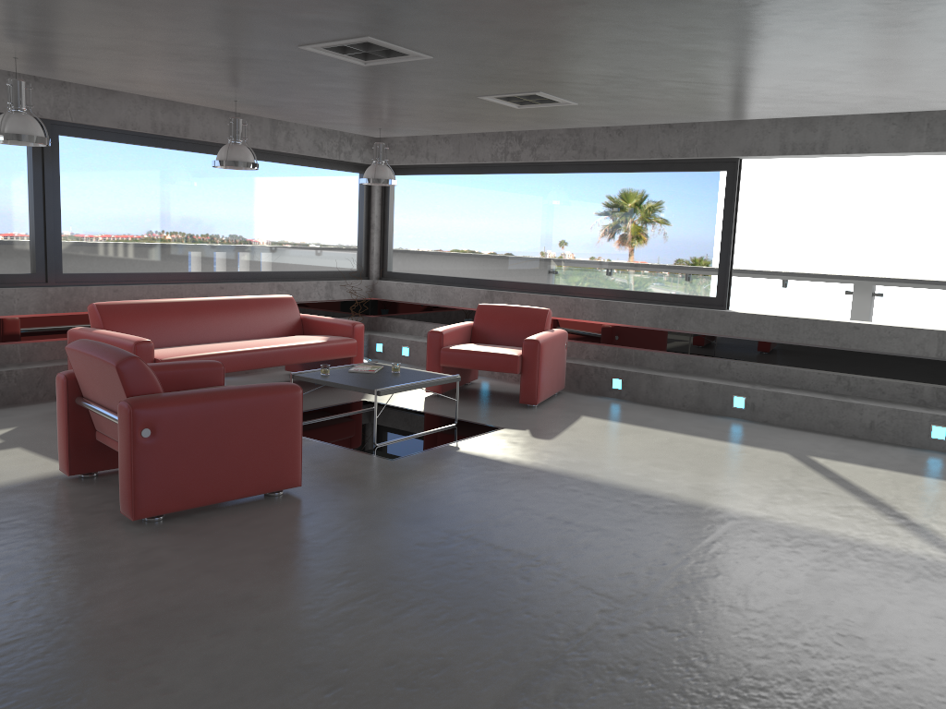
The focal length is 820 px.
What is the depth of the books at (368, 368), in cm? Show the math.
Opposite edges: (350, 367), (381, 368)
Physical size ≈ 27.0 cm
Apparent size = √((381 - 350)² + (368 - 367)²) = 31 px
Distance from the camera = focal length × physical size / apparent size = 820 × 27.0 / 31 = 714.2 cm
